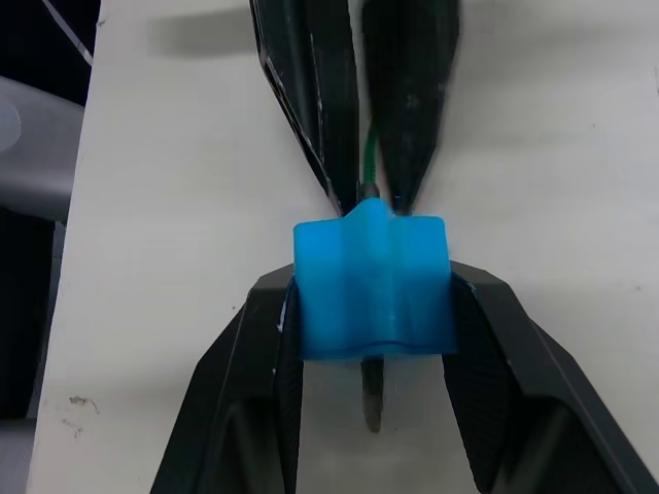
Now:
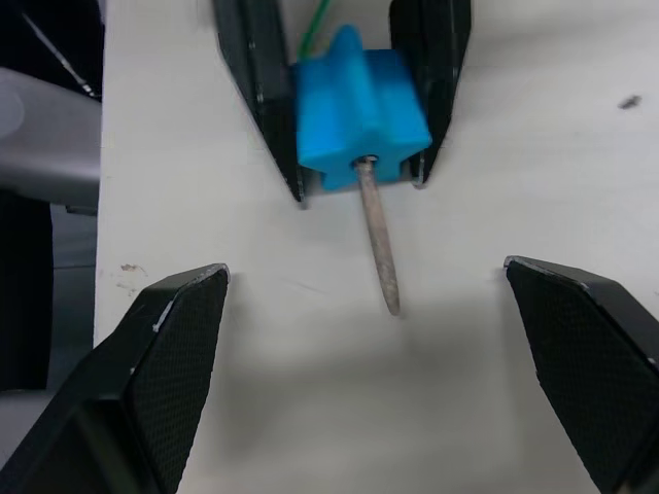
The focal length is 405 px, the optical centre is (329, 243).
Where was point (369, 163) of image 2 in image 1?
moved
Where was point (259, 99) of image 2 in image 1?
moved
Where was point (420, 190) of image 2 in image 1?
moved
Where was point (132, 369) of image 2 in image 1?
on the gripper
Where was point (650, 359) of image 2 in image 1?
on the gripper
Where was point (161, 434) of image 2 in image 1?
on the gripper
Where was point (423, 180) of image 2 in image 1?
moved
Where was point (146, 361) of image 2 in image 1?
on the gripper
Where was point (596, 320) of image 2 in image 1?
on the gripper
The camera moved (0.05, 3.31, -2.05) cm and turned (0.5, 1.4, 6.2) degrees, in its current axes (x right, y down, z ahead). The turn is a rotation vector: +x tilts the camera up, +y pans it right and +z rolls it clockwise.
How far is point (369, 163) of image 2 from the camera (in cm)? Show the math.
Match in image 1: it moved, so can't triangulate
Estimated depth ≈ 10.1 cm
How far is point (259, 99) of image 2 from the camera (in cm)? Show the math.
Match in image 1: it moved, so can't triangulate
Estimated depth ≈ 9.2 cm
